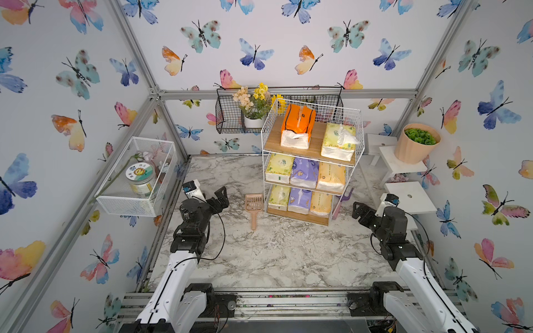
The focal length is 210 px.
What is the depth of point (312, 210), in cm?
94.9
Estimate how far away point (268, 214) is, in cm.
98.4
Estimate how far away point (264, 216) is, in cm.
98.4
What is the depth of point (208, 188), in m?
1.09
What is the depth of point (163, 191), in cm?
71.3
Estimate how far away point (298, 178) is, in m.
0.77
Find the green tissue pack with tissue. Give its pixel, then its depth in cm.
(339, 141), 63.0 cm
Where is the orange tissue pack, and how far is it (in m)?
(298, 125), 0.648 m
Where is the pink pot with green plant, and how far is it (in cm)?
(415, 142), 79.0 cm
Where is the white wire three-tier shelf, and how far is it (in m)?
(311, 153), 0.676 m
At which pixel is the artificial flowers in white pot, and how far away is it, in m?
(255, 110), 0.942 m
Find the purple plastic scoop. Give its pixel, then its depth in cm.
(343, 197), 105.4 cm
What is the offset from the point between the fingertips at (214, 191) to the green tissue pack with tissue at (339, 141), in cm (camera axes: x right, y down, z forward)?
42.7, -16.3, -17.5
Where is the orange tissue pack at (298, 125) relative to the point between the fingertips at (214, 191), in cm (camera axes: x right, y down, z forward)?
30.3, -21.3, -15.8
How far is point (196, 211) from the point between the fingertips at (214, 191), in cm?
21.0
